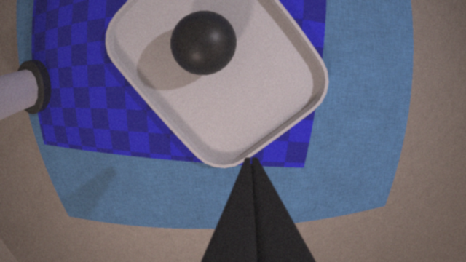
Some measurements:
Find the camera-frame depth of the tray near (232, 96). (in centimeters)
25.5

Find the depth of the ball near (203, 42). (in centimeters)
17.2

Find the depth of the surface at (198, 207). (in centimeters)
32.1

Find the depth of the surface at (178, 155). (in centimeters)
28.7

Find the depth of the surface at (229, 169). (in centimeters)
29.6

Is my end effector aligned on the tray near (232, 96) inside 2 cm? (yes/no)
No.

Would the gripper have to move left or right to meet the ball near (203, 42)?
left

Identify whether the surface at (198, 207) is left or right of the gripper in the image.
left

